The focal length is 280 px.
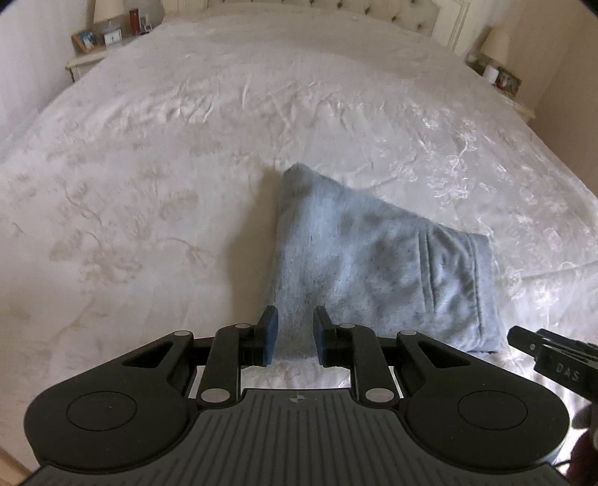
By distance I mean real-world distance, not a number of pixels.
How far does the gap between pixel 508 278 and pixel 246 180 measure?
0.387 m

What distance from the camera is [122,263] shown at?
0.263 metres

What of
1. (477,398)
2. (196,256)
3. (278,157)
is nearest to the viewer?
(477,398)

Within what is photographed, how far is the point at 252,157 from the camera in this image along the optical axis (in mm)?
377

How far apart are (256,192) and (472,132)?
1.827 feet

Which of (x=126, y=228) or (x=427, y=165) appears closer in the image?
(x=126, y=228)

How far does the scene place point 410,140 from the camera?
457 millimetres

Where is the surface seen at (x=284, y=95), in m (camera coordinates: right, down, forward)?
(-0.033, -0.320, 0.501)

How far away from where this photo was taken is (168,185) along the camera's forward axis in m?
0.332

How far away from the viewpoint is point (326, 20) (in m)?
0.950

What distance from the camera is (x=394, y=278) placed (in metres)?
0.266

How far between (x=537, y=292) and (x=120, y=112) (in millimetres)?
832

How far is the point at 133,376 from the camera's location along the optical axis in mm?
62

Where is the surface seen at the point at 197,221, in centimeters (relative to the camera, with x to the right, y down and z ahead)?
(-11.9, -3.7, 30.6)

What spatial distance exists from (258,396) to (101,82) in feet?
2.917

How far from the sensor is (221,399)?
0.060m

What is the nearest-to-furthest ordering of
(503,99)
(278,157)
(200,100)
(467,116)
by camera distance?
(278,157) < (200,100) < (467,116) < (503,99)

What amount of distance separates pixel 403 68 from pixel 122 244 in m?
0.942

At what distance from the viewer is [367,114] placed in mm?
488

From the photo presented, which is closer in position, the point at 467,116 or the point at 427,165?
the point at 427,165

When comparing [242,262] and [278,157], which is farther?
[278,157]

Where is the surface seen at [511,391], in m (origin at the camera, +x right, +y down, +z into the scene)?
(0.056, 0.037, 0.051)

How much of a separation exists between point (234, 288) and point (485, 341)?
274 mm
